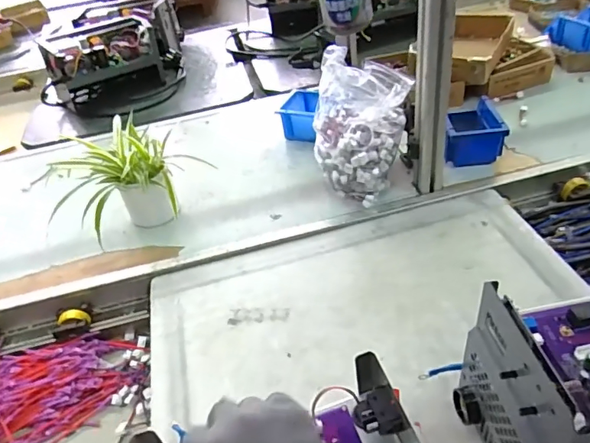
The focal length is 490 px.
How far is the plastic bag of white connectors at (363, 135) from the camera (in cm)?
84.6
